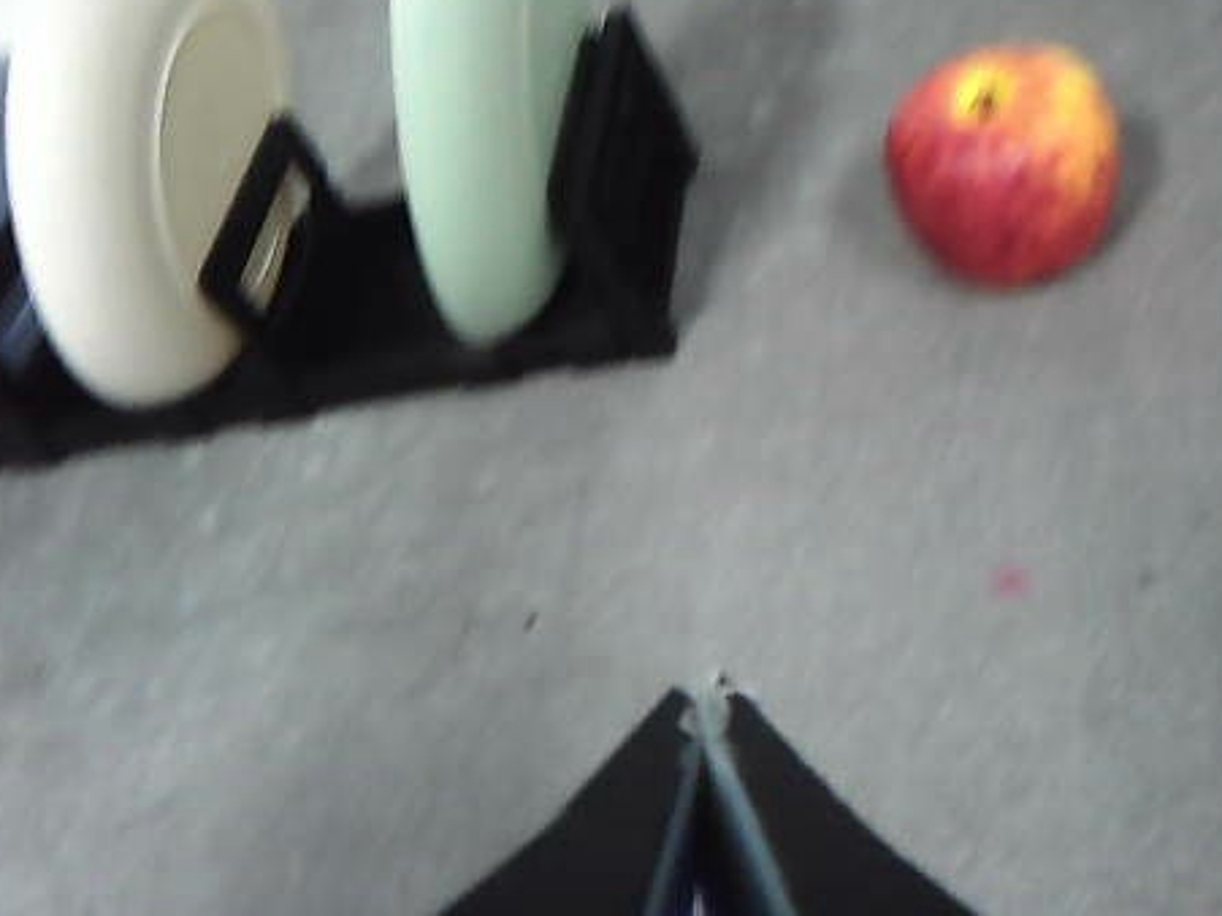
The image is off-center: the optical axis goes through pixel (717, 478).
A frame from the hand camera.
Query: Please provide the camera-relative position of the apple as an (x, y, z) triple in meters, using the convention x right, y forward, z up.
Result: (0.087, 0.375, 0.101)
